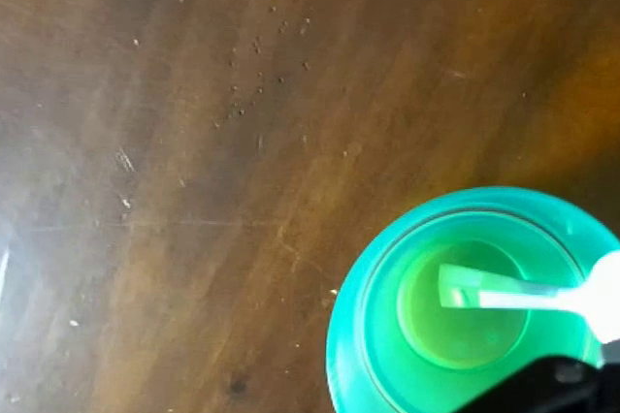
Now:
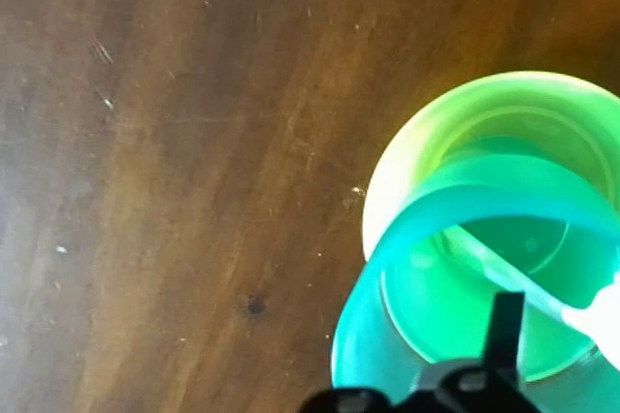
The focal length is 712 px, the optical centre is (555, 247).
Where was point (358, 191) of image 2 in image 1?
[335, 292]
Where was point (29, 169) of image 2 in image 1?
[54, 253]
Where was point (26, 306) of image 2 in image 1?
[39, 369]
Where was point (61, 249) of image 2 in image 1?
[73, 323]
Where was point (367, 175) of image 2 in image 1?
[342, 279]
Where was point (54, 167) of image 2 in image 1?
[75, 253]
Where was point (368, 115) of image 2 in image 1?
[349, 229]
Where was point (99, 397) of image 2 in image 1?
out of view
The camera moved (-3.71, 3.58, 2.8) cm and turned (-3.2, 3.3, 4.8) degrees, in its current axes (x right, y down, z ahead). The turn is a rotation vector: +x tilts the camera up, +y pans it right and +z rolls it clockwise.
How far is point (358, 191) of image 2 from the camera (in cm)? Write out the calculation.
Match in image 1: (335, 292)
Lens distortion: small
Corrected for the turn = (335, 292) rotated by (3.2, -3.3, -4.8) degrees = (293, 273)
Parallax in y = 273 - 191 = 82 px
Pixels from centre = 273 - 247 = 26 px
Depth = (focal length × move down - pixels from centre × move ahead) / parallax = (712 × 3.58 - 26 × 2.8) / 82 = (2548.96 - 72.8) / 82 = 2476.16 / 82 = 30.2 cm
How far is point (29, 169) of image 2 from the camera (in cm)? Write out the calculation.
Match in image 1: (54, 253)
Lens distortion: small
Corrected for the turn = (54, 253) rotated by (3.2, -3.3, -4.8) degrees = (-9, 258)
Parallax in y = 258 - 169 = 89 px
Pixels from centre = 258 - 247 = 11 px
Depth = (focal length × move down - pixels from centre × move ahead) / parallax = (712 × 3.58 - 11 × 2.8) / 89 = (2548.96 - 30.8) / 89 = 2518.16 / 89 = 28.3 cm
